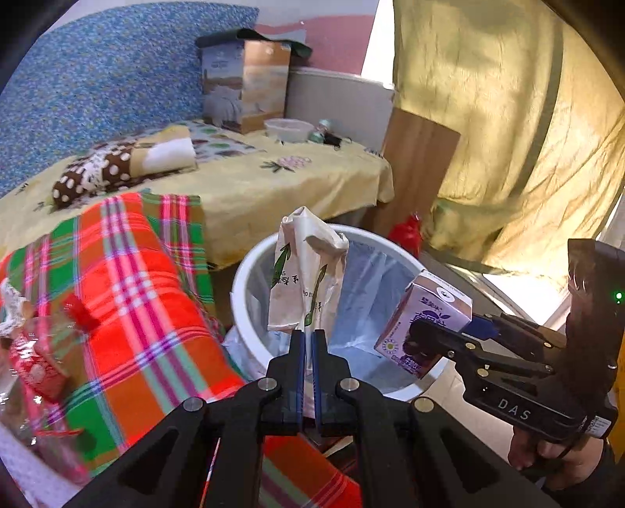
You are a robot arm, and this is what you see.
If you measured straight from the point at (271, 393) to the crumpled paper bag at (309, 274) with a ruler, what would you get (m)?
0.065 m

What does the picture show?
Two black grippers hold a crumpled beige wrapper and a small purple-and-white carton over a lined white bin, with a plaid cloth and a bed nearby.

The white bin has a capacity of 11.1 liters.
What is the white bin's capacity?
The white bin's capacity is 11.1 liters.

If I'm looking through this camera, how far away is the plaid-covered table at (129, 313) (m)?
0.168 m

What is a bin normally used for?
Holding trash

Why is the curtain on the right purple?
The curtain on the right isn't purple; it is a yellowish gold.

